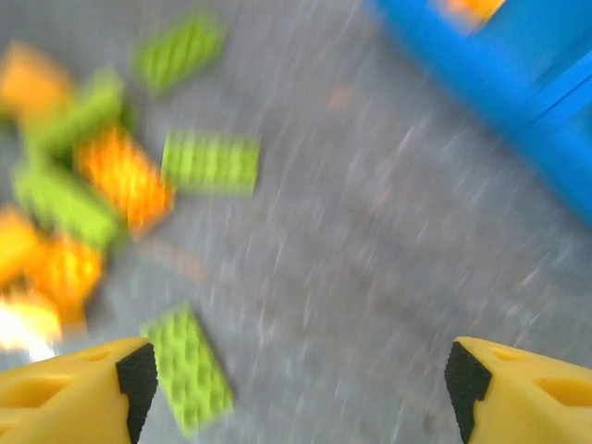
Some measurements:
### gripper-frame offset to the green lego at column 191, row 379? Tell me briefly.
Move 6.4 centimetres to the left, 10.7 centimetres down and 8.2 centimetres forward.

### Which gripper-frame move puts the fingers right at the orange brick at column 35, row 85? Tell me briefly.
Looks like 16.9 centimetres to the left, 4.9 centimetres up and 17.4 centimetres forward.

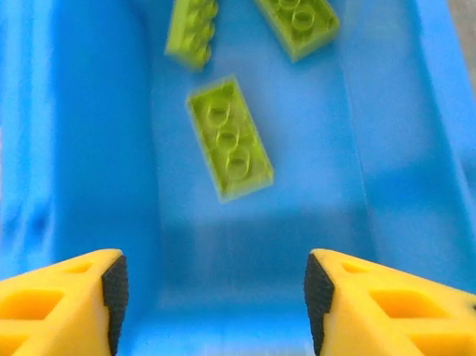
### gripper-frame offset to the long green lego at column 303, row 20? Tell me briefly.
Move 5.3 centimetres to the right, 3.6 centimetres up and 15.9 centimetres forward.

